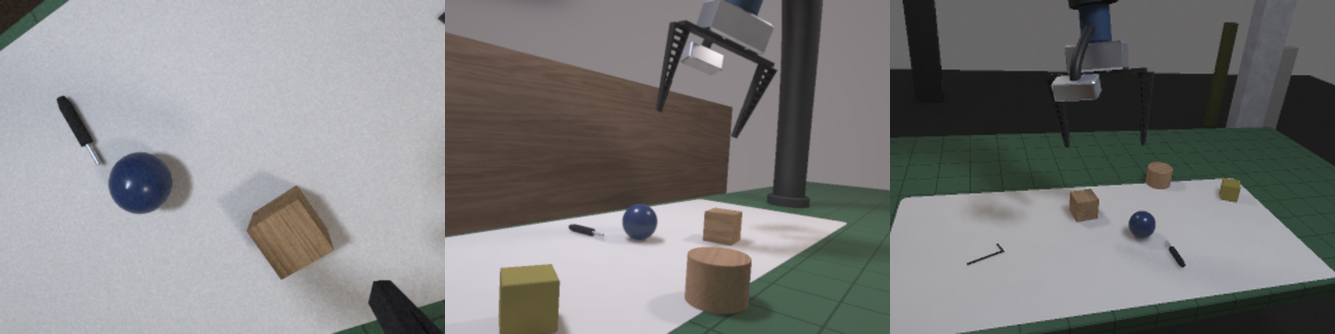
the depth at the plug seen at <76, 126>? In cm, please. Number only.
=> 24.1
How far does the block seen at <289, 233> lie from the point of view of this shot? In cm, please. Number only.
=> 19.4
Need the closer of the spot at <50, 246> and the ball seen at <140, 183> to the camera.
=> ball seen at <140, 183>
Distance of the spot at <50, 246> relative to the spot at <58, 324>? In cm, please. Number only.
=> 7.4
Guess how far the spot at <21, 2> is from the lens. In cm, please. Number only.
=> 76.4
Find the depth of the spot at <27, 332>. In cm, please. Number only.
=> 29.7
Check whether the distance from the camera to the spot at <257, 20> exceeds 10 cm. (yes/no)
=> Yes.
